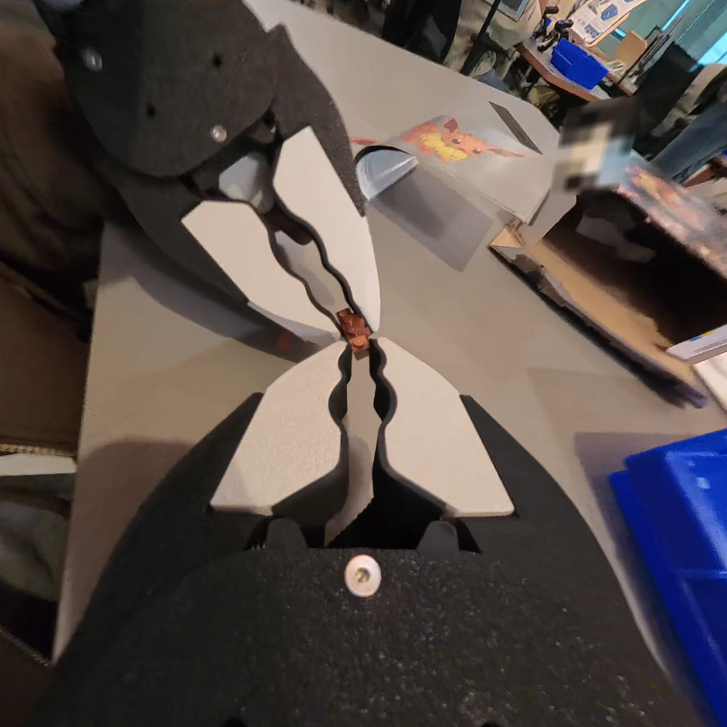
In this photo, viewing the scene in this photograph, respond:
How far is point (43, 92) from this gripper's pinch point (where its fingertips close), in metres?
0.208

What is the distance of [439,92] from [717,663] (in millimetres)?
709

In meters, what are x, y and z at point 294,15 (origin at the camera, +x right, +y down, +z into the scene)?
(-0.101, -0.512, 0.449)

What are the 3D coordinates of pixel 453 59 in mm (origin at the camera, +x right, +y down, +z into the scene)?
(519, -1745, 1752)

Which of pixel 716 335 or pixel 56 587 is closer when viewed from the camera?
pixel 56 587

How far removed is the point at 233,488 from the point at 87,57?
5.94 inches

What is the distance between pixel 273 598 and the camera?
0.154 feet

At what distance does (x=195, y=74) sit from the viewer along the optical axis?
11.0 cm

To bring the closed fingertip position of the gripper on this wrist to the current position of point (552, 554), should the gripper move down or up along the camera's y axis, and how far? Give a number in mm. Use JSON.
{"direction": "down", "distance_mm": 45}

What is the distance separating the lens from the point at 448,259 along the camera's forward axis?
0.293 meters

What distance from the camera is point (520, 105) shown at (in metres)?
0.665

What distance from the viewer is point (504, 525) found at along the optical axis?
6.2 centimetres

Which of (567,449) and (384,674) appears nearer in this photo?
(384,674)

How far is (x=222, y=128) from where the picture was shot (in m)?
0.116

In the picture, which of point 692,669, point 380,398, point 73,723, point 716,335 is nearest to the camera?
point 73,723

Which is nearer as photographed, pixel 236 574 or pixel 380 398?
pixel 236 574

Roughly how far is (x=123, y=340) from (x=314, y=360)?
4.55 inches

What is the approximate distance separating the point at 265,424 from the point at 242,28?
0.140m

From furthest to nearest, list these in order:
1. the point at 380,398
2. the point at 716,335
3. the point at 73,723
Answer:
the point at 716,335 → the point at 380,398 → the point at 73,723

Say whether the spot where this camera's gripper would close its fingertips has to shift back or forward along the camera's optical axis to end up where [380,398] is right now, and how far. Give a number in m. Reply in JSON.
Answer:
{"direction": "back", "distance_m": 0.041}

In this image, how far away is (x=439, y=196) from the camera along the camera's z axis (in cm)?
34.5

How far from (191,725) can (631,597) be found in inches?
10.12

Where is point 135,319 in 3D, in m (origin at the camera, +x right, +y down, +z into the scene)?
(-0.123, -0.024, 0.164)

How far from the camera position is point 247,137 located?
0.404ft

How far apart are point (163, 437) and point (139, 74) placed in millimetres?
141

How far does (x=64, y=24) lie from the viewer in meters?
0.100

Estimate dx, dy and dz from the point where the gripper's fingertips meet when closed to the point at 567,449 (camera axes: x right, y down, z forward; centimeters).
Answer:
(15.2, 7.3, 8.3)
